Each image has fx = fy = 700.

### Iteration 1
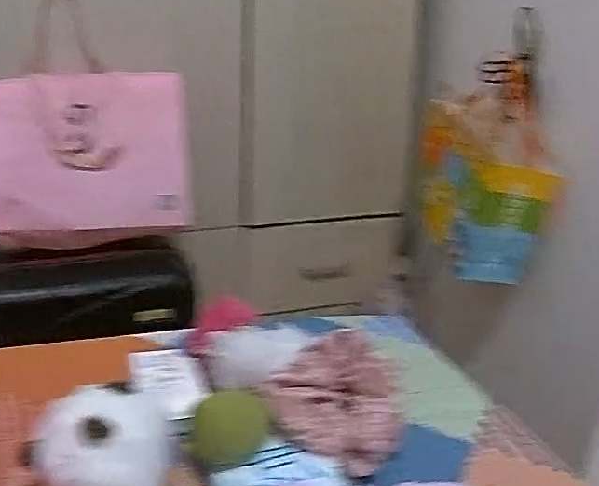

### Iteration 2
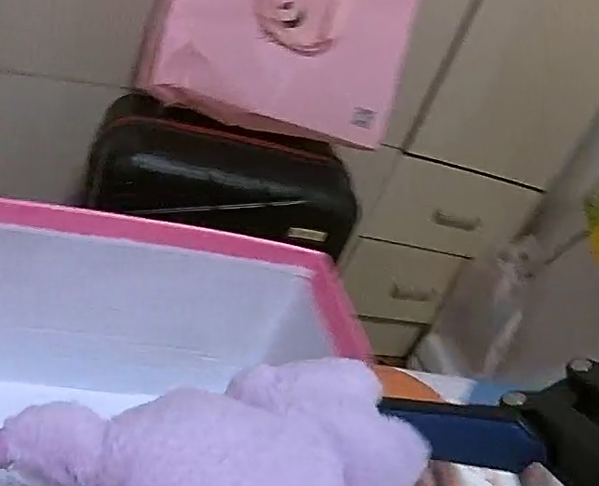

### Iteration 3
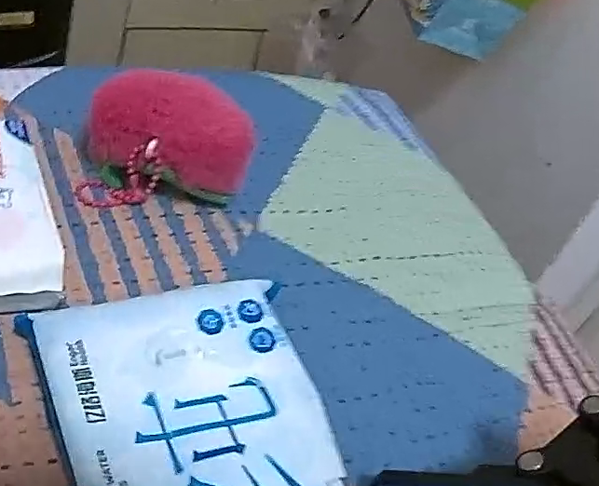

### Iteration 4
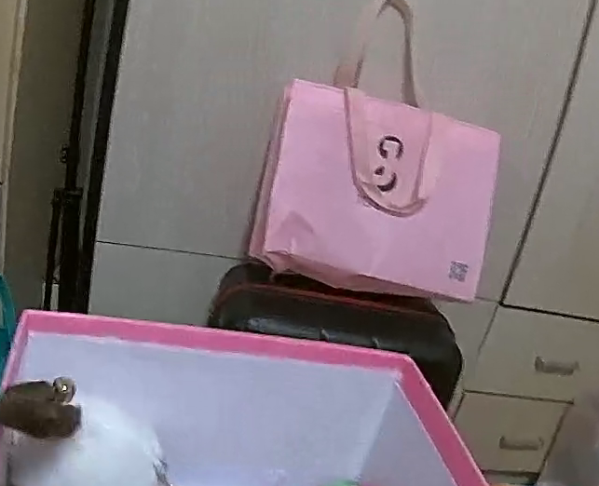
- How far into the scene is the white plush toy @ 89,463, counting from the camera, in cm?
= 27.4
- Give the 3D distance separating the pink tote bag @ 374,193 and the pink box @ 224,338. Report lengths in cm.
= 64.1
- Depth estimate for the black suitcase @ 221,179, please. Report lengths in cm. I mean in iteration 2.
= 86.0
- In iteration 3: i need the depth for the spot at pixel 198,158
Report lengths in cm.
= 25.1
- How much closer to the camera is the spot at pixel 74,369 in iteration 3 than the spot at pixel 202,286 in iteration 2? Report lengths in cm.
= 12.9
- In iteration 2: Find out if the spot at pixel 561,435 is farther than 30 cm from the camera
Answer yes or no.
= no
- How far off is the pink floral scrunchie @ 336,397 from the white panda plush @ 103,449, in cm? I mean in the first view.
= 14.3
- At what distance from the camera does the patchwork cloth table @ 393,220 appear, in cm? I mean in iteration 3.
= 30.8
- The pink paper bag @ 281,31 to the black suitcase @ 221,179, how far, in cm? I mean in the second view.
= 20.8
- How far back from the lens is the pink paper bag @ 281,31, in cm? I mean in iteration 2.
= 86.1
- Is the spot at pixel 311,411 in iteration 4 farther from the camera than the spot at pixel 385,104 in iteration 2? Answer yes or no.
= no
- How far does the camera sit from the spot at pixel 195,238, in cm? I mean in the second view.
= 29.5
